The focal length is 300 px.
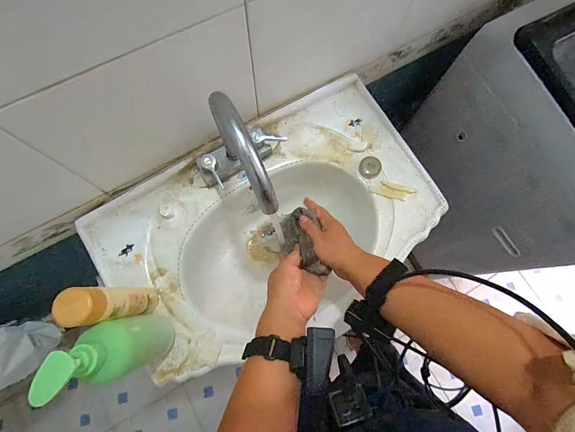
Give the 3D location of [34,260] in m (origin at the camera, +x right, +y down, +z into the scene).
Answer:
(-0.568, 0.100, 0.678)

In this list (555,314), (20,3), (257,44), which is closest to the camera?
(20,3)

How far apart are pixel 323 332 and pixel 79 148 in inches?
17.68

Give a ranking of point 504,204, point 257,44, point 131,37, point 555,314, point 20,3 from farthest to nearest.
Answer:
point 555,314 → point 504,204 → point 257,44 → point 131,37 → point 20,3

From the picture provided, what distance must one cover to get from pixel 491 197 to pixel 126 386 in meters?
1.442

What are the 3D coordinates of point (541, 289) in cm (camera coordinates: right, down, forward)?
(115.8, 33.4, 137.8)

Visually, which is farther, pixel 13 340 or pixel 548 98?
pixel 13 340

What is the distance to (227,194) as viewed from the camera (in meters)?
0.600

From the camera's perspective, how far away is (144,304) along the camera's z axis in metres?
0.495

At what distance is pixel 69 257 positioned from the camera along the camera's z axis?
72.3 centimetres

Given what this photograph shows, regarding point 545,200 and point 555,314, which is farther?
point 555,314

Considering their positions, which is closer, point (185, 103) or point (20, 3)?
point (20, 3)

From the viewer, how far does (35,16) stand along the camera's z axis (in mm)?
424

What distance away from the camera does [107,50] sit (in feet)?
1.696

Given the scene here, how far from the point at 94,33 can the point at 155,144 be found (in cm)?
19.3

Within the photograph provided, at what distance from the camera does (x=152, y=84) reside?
530 millimetres

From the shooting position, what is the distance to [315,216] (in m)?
0.480

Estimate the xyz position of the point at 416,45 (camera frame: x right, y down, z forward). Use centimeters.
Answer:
(30.8, -40.5, 71.9)

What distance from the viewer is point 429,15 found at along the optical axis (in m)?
0.778

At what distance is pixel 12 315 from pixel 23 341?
9.9cm

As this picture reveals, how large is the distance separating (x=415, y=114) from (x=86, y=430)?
1.651 metres

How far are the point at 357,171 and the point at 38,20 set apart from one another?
56.4cm

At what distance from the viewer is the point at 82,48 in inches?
19.06
